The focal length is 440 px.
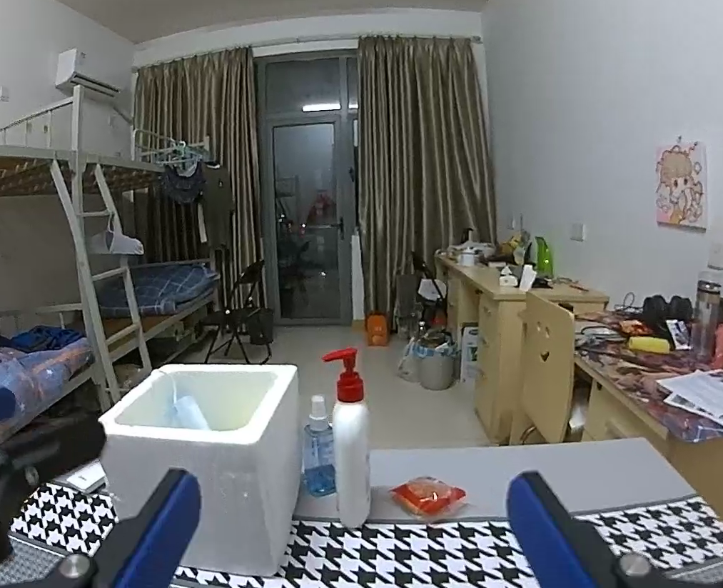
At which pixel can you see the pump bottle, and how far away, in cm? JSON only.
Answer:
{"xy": [352, 441], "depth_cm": 42.1}

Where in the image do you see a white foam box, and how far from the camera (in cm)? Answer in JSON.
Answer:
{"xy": [210, 463], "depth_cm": 33.1}

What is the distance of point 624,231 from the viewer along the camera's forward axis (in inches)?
66.59

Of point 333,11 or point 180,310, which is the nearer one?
point 180,310

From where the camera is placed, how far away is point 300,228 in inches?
162.26

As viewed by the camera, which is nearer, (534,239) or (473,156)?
(534,239)

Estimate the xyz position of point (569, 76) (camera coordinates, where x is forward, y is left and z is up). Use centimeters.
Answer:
(206.3, -116.0, 127.4)

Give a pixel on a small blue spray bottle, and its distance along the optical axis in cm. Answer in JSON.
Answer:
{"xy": [318, 449], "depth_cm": 49.9}

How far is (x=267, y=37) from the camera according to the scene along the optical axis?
3.635 m

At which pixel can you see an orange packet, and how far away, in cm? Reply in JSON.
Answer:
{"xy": [427, 499], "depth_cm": 45.5}

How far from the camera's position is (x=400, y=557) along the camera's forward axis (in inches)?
15.29

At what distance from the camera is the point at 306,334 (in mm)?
3979

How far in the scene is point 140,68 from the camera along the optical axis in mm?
3662

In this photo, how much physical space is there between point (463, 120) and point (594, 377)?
3.339 meters

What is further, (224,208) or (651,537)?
(224,208)

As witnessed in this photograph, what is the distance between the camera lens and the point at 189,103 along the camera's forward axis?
12.164ft

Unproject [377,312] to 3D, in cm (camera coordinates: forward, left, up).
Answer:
(398.2, -14.3, -16.8)

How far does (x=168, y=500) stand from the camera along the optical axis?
9.2cm

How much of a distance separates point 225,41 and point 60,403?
351.0 cm

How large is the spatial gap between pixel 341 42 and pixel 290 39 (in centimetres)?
48.3

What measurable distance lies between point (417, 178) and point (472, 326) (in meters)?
1.676
